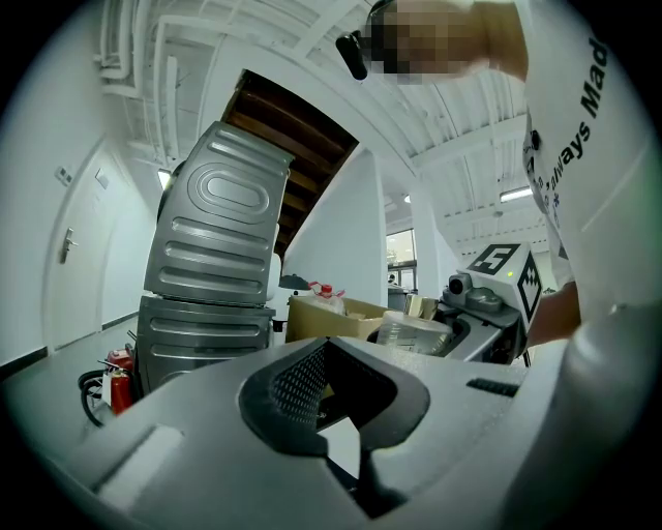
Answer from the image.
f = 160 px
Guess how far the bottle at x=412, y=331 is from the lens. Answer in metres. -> 0.11
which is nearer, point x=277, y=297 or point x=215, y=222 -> point x=215, y=222
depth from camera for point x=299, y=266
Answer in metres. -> 2.09
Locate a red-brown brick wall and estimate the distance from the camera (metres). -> Not found
